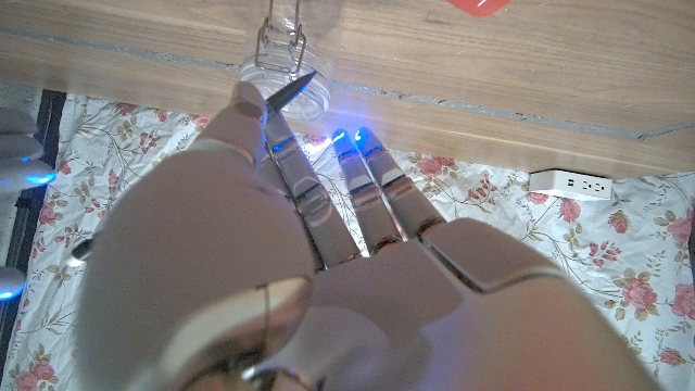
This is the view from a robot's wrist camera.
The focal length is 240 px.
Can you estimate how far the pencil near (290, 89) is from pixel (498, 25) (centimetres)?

Estimated: 19.5 centimetres.

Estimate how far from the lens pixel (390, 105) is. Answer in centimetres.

38.5 centimetres or so.

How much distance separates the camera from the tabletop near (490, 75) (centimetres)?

Maybe 27.4 centimetres.

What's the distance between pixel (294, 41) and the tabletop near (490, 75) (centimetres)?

Roughly 22.7 centimetres in a straight line.

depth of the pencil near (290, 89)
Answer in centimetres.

Maybe 13.7 centimetres.

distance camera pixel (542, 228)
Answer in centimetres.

I'd say 61.1 centimetres.

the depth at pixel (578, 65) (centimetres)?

23.7 centimetres or so.

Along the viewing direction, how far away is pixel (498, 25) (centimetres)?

Its depth is about 20.8 centimetres.

